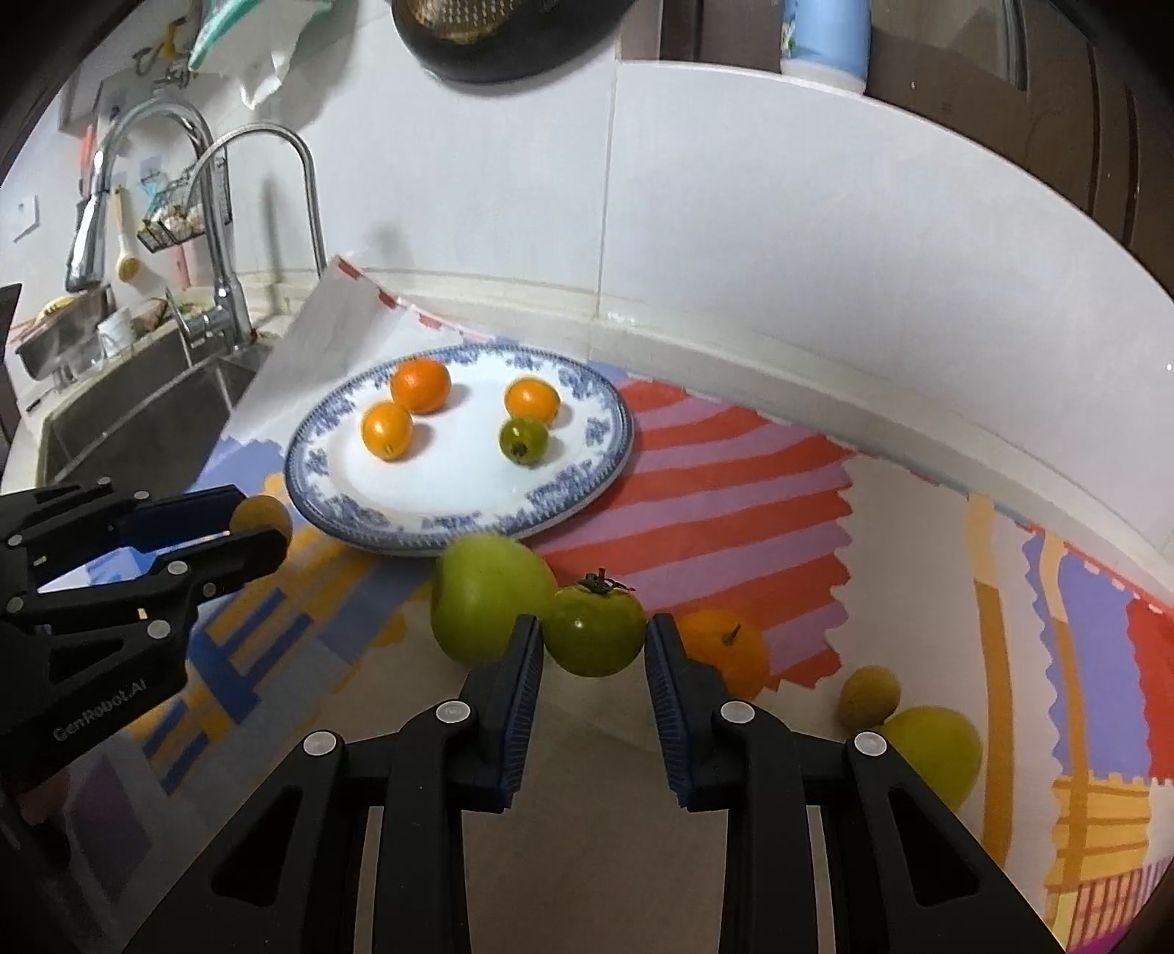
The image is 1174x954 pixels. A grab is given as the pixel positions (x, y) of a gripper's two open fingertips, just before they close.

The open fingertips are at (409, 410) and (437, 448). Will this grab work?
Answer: No

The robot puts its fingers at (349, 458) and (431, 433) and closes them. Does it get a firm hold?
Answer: Yes

